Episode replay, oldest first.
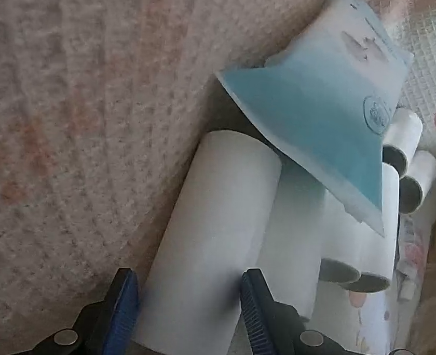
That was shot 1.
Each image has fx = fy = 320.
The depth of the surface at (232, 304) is 0.116 m.
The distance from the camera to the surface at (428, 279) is 0.282 m.
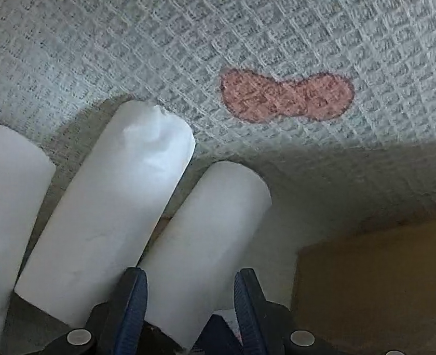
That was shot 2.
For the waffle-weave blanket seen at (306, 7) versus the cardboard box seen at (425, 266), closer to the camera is the waffle-weave blanket.
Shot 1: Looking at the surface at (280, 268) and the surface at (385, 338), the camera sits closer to the surface at (280, 268).
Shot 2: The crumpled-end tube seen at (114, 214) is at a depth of 0.113 m.
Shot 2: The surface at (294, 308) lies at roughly 0.217 m from the camera.
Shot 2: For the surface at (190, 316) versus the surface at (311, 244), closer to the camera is the surface at (190, 316).
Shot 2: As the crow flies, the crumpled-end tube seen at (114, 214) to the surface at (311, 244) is 0.174 m.
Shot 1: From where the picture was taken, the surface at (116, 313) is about 0.086 m away.
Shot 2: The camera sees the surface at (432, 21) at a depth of 0.096 m.
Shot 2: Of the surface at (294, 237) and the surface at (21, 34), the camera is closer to the surface at (21, 34).
